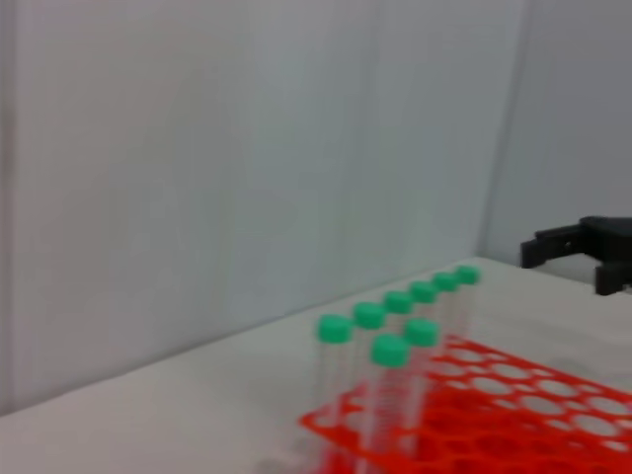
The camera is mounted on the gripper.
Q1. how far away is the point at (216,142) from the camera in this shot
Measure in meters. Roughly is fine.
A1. Close to 0.53 meters.

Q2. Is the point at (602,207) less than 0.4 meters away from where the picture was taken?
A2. no

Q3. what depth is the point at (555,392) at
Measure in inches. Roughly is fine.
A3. Roughly 21 inches from the viewpoint.

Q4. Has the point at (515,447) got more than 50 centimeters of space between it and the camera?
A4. no

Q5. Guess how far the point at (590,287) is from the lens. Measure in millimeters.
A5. It's 885 millimeters away.

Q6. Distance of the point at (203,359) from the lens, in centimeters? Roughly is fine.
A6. 55 centimeters or so.

